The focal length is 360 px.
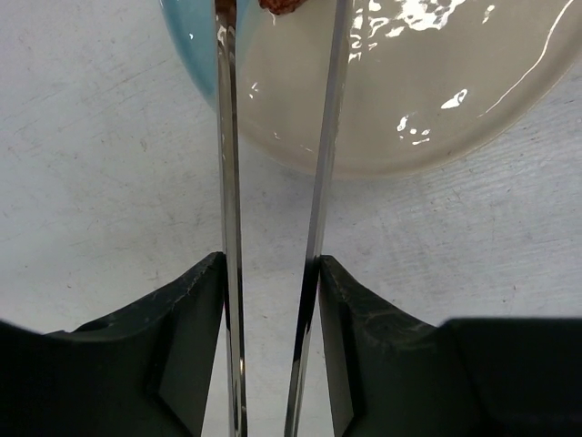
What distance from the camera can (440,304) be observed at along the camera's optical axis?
0.755ft

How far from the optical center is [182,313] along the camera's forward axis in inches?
3.56

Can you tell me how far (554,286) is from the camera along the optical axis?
20.5 centimetres

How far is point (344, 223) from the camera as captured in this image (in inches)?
8.89

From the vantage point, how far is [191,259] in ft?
0.891

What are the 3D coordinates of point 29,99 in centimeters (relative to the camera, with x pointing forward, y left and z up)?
(25.3, 18.2, 8.8)

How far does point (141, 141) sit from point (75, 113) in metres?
0.053

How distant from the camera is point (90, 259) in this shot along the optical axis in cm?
30.2

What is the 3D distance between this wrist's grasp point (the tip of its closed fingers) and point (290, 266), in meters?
0.102

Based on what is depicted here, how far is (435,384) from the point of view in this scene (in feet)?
0.136

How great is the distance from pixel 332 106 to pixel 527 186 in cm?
11.2

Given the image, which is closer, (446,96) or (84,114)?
(446,96)

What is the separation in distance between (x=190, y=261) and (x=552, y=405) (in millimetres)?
262

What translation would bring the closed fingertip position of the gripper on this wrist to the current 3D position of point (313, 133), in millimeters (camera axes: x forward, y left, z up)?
(52, -22, 67)

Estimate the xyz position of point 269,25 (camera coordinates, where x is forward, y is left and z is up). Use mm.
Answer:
(184, 8, 102)

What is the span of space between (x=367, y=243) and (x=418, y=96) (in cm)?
9.2

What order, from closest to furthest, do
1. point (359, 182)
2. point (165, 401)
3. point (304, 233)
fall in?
point (165, 401), point (359, 182), point (304, 233)

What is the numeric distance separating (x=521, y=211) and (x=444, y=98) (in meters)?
0.077

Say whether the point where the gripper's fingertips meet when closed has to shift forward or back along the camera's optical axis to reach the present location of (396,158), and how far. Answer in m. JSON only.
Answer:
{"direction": "forward", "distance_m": 0.044}

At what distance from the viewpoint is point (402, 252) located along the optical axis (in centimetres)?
22.3

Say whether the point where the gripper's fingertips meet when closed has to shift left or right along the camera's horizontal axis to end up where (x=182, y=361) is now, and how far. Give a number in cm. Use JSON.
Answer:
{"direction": "left", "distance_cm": 2.0}

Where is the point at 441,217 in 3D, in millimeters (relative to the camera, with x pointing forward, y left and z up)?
(207, -92, 3)

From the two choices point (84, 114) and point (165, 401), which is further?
point (84, 114)

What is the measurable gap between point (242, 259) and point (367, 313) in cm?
18.1

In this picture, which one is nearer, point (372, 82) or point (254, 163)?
point (372, 82)

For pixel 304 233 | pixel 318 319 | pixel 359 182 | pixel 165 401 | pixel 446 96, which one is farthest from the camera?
pixel 318 319

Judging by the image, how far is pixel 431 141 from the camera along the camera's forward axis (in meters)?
0.185
